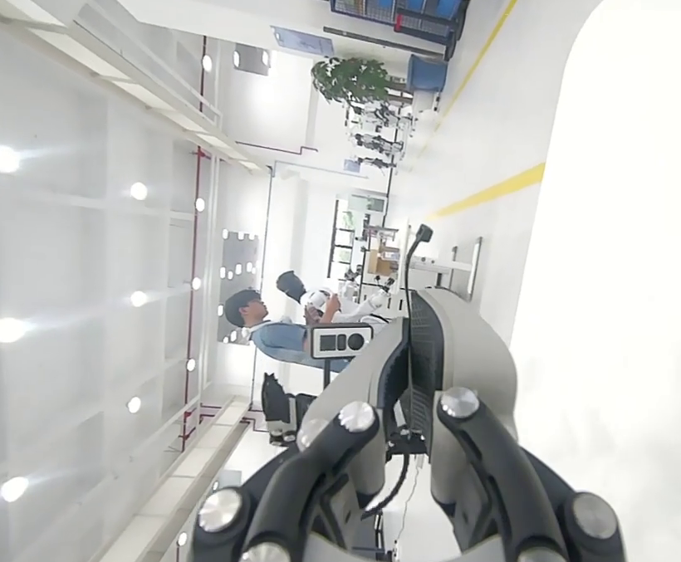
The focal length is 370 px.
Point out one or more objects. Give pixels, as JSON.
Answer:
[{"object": "zip tie", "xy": [410, 267]}]

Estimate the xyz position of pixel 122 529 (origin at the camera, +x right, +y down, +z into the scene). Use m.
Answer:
(-3.009, 3.571, 5.636)

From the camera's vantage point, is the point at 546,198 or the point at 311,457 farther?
the point at 546,198

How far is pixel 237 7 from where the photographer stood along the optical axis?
460.9 cm

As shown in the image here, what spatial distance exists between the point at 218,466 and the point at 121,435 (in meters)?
1.581

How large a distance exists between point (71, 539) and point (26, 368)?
224.6 centimetres

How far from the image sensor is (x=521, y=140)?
2.165m

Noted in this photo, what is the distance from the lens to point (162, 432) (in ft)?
21.344

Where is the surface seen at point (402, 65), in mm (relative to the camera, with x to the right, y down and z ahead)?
(877, -2788, 5035)

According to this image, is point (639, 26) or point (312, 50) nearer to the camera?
point (639, 26)

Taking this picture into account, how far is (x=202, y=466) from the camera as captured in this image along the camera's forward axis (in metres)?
6.315

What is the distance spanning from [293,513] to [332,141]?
7.715 meters

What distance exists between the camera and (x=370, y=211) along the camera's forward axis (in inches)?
284.20

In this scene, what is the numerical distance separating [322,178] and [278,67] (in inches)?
78.29

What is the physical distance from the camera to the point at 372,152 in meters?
7.135

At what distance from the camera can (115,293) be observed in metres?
5.624

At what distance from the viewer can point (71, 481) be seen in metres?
4.928
